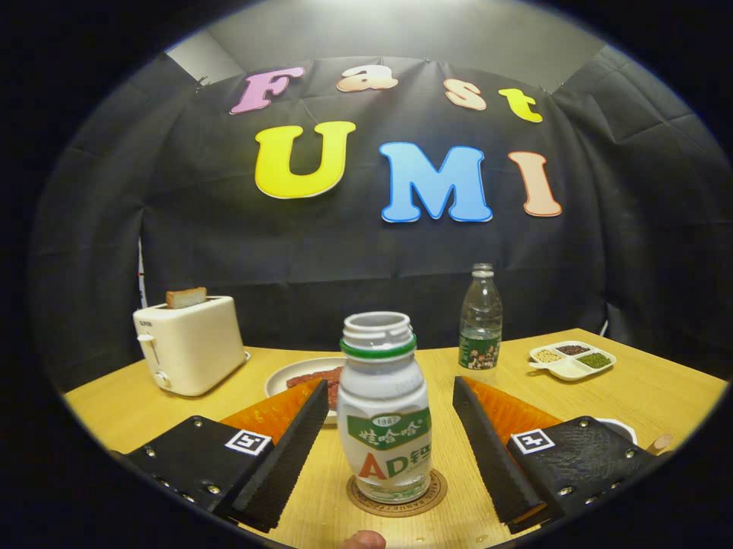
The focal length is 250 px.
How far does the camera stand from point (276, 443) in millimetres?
73

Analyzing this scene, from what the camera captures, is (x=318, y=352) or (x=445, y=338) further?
(x=445, y=338)

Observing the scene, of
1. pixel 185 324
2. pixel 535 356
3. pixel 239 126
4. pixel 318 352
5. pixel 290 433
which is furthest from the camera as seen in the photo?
pixel 239 126

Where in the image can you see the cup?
[622,428]

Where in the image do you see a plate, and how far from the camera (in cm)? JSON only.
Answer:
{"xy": [279, 380], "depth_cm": 33.8}

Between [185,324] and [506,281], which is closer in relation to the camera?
[185,324]

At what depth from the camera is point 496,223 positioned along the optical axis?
688 millimetres

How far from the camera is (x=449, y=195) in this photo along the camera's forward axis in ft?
2.255

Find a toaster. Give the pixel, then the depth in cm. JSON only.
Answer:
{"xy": [189, 343], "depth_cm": 28.6}

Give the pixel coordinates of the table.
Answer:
(130, 404)

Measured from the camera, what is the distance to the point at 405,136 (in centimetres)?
69.4

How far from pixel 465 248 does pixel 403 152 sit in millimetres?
394

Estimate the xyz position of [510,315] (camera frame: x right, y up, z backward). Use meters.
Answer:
(0.446, -0.145, -0.681)

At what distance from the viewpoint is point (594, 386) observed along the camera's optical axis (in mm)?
227

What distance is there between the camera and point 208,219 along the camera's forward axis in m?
0.665

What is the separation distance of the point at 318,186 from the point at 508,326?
761mm

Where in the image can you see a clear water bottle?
(480, 320)

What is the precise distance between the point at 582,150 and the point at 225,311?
1.355m

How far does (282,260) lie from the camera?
680 millimetres

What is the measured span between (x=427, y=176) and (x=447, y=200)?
4.22 inches

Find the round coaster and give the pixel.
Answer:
(398, 509)

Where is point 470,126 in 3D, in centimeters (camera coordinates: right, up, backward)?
(34.5, 61.2, -68.6)

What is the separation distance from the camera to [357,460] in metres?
0.109
